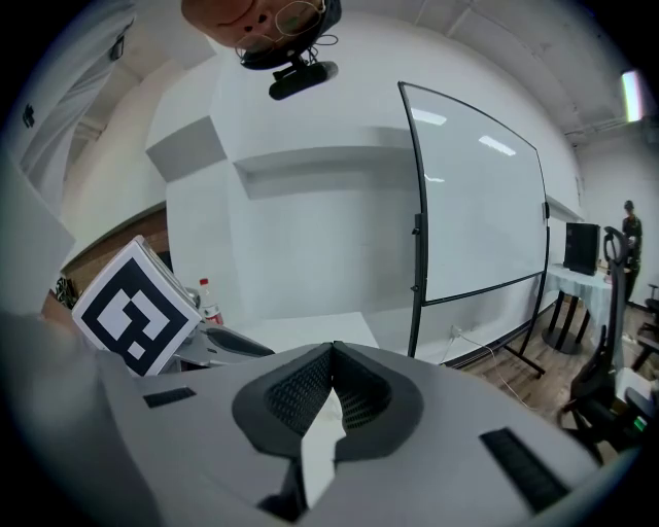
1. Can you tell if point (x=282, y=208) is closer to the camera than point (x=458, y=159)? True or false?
False.
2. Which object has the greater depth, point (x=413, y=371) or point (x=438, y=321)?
Point (x=438, y=321).
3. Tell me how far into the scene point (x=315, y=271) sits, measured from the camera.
78.0 centimeters.
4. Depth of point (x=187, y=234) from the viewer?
56.2 centimeters.
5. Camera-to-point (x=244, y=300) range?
64.5 centimeters.
